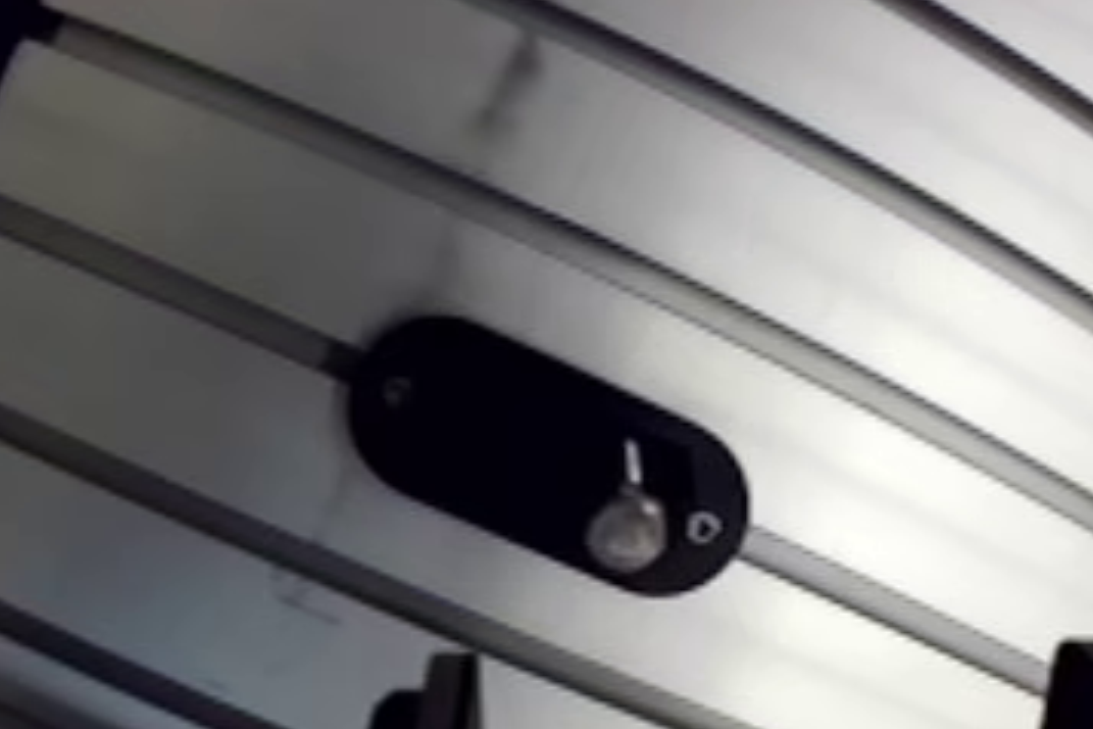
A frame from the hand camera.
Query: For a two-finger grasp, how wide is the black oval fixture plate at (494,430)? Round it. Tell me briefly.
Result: 2 inches wide.
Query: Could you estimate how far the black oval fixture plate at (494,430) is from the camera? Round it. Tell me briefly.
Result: Close to 11 inches.
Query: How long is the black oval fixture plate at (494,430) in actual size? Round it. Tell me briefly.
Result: I'd put the black oval fixture plate at (494,430) at 4 inches.
